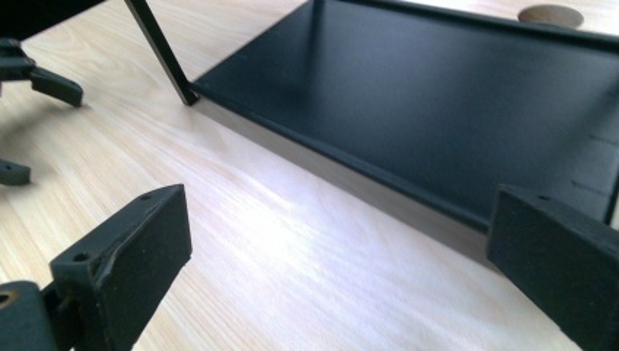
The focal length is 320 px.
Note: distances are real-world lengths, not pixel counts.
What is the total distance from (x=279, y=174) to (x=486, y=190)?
11.9 cm

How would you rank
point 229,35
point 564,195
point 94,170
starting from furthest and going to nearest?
point 229,35, point 94,170, point 564,195

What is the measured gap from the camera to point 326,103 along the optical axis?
8.87 inches

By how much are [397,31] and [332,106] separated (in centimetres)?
10.7

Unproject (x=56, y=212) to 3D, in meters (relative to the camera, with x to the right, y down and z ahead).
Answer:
(-0.167, 0.025, 0.208)

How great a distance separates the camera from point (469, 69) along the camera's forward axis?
0.747 feet

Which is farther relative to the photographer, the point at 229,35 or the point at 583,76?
the point at 229,35

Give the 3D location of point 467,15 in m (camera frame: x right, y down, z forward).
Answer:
(0.130, -0.131, 0.258)

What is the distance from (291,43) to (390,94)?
11.1 cm

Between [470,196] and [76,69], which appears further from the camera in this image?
[76,69]

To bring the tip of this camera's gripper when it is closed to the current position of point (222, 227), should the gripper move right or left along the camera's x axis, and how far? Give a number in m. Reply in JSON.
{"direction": "left", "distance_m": 0.059}

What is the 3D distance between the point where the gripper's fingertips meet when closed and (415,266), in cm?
7.3

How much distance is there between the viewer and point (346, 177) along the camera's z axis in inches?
7.65

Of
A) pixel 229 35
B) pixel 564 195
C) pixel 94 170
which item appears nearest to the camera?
pixel 564 195

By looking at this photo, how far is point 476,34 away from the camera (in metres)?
0.251

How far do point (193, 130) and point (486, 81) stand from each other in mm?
214

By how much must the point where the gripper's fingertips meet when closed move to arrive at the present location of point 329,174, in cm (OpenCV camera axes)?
(0.4, -0.7, 8.5)

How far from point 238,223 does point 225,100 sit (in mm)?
101

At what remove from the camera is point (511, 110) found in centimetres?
19.8

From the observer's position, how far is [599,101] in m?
0.191

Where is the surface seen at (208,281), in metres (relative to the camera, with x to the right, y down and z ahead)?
(-0.053, 0.056, 0.167)

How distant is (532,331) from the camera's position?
0.444ft

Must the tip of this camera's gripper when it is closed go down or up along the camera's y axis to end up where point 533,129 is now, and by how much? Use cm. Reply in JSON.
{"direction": "up", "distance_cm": 3.4}

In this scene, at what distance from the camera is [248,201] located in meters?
0.195

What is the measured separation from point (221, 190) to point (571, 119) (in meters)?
0.216

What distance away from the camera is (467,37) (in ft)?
0.822
